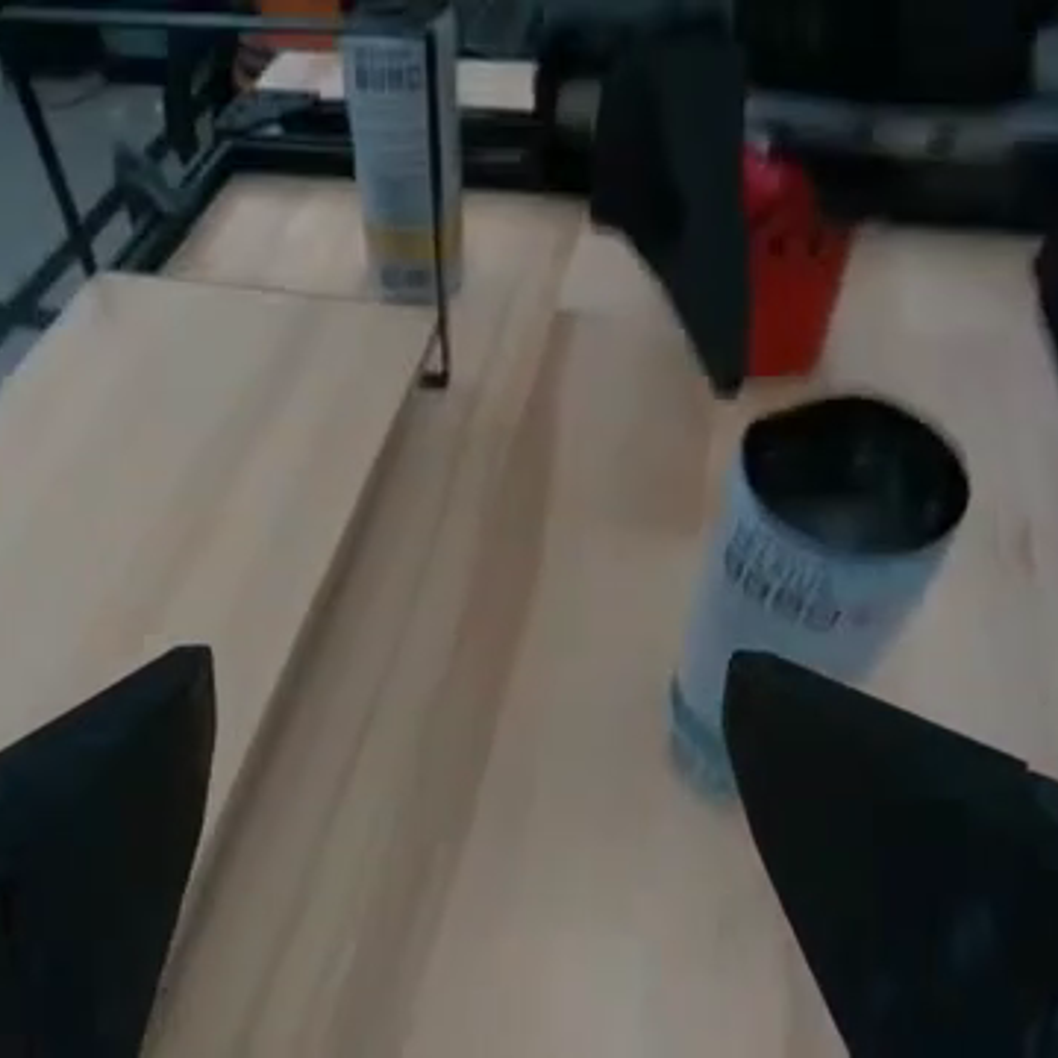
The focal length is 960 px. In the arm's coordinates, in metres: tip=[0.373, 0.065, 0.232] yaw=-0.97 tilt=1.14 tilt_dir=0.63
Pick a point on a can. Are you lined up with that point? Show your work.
Can: pixel (850, 486)
Going straight down, the gripper lands: below the picture
Offset right in the picture ≈ 0.094 m
Offset up in the picture ≈ 0.112 m
Picture right, in the arm's axes = (cos(yaw), sin(yaw)) = (cos(-0.97), sin(-0.97)) = (0.565, -0.825)
Picture up, in the arm's axes = (-sin(yaw), cos(yaw)) = (0.825, 0.565)
Move = offset right × picture right + offset up × picture up = 0.094 × (0.565, -0.825) + 0.112 × (0.825, 0.565) = (0.146, -0.014) m
Target = tip + move = (0.373, 0.065) + (0.146, -0.014) = (0.519, 0.051) m
Distance to move = √(0.146² + (-0.014)²) = 0.147 m
Lined up (within 0.02 m)? 0.147 ≥ 0.02, so no
